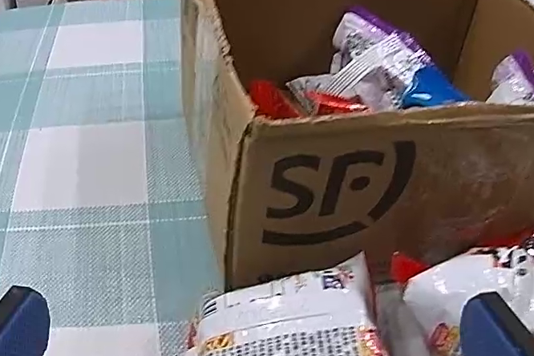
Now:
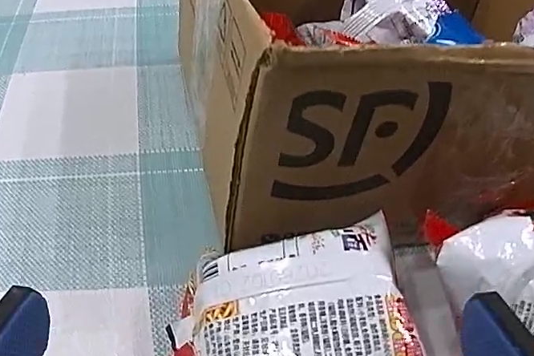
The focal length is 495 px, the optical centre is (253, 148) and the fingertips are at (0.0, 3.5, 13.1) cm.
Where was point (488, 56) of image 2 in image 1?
[449, 115]
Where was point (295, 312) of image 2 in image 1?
[280, 342]
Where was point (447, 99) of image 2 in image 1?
[412, 156]
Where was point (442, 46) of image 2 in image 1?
[409, 106]
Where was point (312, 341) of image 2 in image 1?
out of view
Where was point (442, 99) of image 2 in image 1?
[408, 156]
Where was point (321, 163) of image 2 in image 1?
[304, 214]
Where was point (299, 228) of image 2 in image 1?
[290, 269]
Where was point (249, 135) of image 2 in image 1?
[239, 193]
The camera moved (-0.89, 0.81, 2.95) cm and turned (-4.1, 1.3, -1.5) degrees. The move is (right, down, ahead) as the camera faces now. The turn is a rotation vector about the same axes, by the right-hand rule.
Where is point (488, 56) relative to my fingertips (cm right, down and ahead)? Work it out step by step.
In image 1: (449, 115)
Lens distortion: too large to triangulate
Depth: about 16.1 cm
Right of the camera: about 8.4 cm
Down from the camera: about -3.3 cm
Offset = (right, down, depth) - fingertips = (8.4, -3.3, 16.1) - (0.0, 3.5, 13.1) = (8.4, -6.8, 3.0) cm
Is that point where the fingertips would close? no
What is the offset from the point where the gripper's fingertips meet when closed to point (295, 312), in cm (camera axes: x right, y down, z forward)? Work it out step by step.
In image 1: (280, 342)
Lens distortion: noticeable, but triangulation still works here
Without the rotation = (280, 342) rotated by (4.1, -1.3, 1.5) degrees = (264, 303)
Shift in x = 264 - 295 = -31 px
Pixels from centre = 264 - 253 = 11 px
Depth = (focal length * move right - pixels from centre * move ahead) / shift = (495 * (-0.89) - 11 * 2.95) / (-31) = (-440.55 - 32.45) / (-31) = -473 / (-31) = 15.3 cm
Right of the camera: about 1.4 cm
Down from the camera: about 5.3 cm
Offset = (right, down, depth) - fingertips = (1.4, 5.3, 15.3) - (0.0, 3.5, 13.1) = (1.4, 1.8, 2.2) cm
Is that point where the fingertips would close? no
